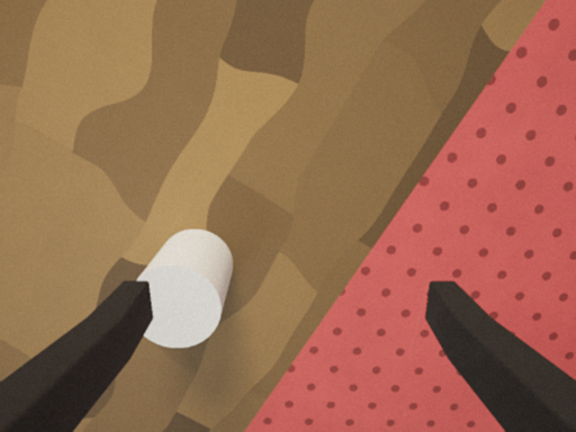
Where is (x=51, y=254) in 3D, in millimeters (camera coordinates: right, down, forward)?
(-166, 27, 280)

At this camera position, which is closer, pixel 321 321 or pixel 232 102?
pixel 232 102

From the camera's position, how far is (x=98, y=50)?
0.244m

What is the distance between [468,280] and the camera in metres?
0.294

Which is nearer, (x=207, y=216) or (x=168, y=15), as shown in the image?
(x=168, y=15)

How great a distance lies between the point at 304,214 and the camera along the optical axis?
0.277 meters

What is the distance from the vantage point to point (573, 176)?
274mm

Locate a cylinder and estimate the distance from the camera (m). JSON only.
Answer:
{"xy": [187, 288], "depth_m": 0.221}

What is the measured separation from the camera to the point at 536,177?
0.898ft

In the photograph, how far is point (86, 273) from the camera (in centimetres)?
28.5

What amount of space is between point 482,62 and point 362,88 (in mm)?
76

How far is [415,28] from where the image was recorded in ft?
0.805

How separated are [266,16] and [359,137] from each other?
94 mm

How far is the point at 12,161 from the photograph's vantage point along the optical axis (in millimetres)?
262

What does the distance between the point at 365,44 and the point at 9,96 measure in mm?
224

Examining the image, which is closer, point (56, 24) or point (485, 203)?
point (56, 24)

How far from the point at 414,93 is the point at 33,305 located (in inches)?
11.98

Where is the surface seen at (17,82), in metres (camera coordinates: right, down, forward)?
(-0.168, -0.083, 0.248)
